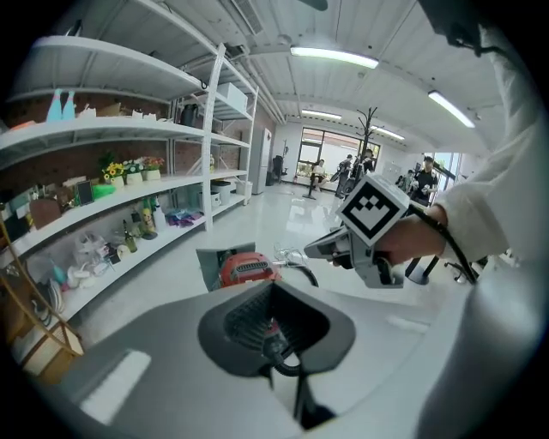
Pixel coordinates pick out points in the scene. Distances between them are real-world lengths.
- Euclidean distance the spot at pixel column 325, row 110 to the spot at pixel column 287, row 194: 3.0 m
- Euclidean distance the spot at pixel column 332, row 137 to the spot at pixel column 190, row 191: 5.4 m
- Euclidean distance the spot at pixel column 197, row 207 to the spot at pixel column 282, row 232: 1.0 m
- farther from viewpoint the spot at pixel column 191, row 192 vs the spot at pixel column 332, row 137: the spot at pixel column 332, row 137
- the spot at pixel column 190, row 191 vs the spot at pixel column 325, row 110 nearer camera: the spot at pixel column 190, row 191
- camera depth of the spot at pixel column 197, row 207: 1.4 m
